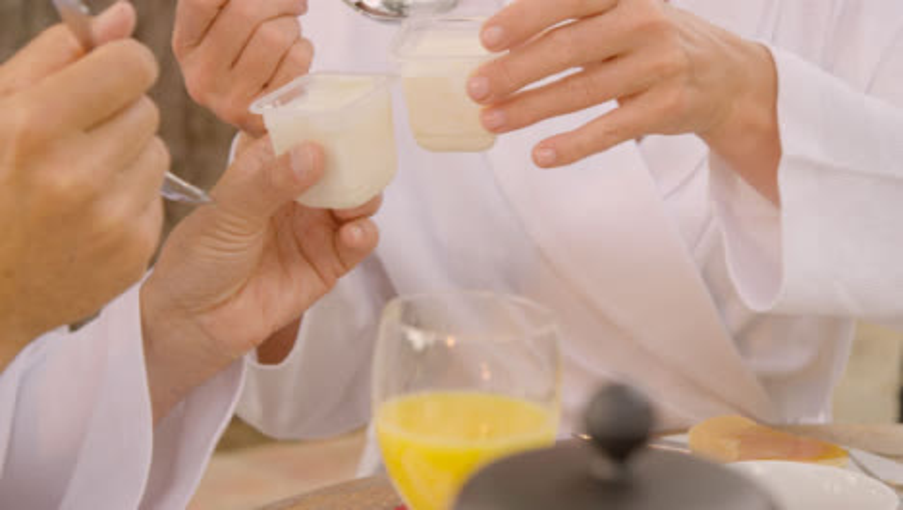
**Please estimate the real-world length of the glass rim seen at (479, 294), taking its longest visible dimension. Round it.**
7 centimetres.

**Determine the physical width of the white plastic cup seen at (336, 132). Round it.**
7 centimetres.

**how far is the white plastic cup seen at (336, 132) from the glass rim seen at (479, 294) in real life
Round it.**
13 centimetres.

**Where along the depth axis is the white plastic cup seen at (336, 132), counting from the camera? Round it.**
77 centimetres.

